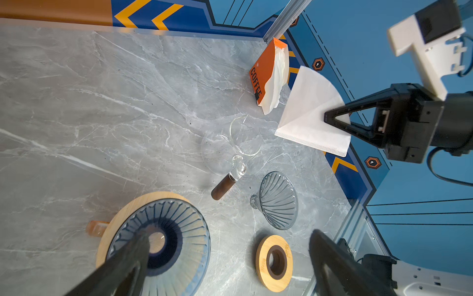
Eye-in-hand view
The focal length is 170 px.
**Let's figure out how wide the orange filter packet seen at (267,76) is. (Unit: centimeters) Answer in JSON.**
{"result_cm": 12.6}

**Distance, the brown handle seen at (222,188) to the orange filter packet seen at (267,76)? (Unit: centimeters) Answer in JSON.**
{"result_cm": 34.0}

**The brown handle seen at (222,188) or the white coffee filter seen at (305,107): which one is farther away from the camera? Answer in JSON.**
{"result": "brown handle"}

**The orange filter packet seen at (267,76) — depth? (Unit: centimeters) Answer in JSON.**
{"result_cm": 48.8}

